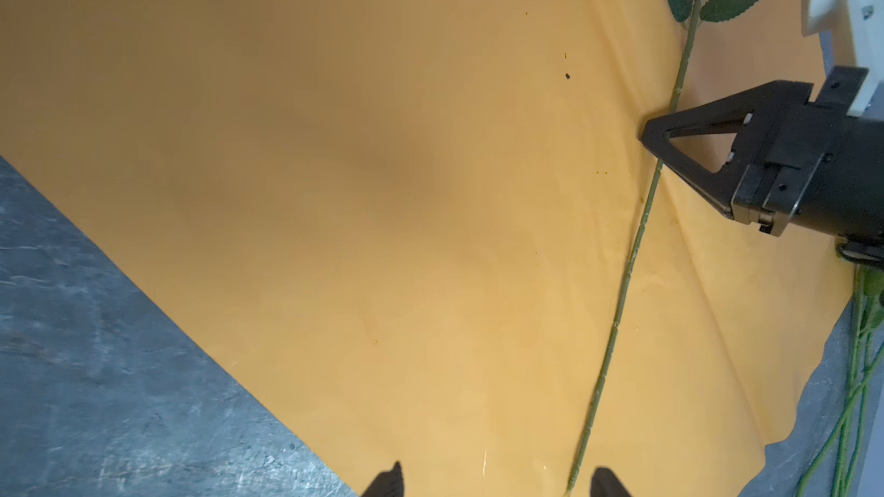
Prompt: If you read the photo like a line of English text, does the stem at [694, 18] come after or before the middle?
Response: after

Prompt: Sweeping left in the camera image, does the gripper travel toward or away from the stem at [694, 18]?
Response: away from

